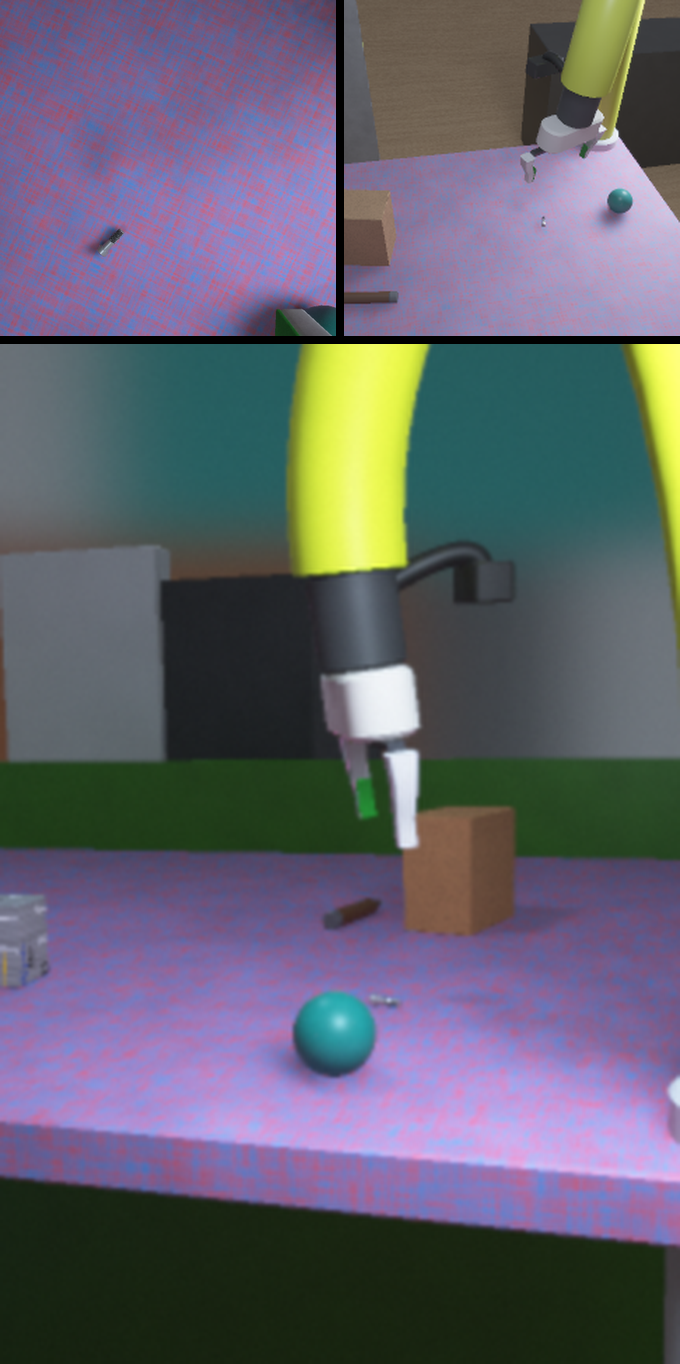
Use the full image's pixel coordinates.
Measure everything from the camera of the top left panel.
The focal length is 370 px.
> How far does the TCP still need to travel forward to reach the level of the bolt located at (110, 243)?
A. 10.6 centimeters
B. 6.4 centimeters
A. 10.6 centimeters
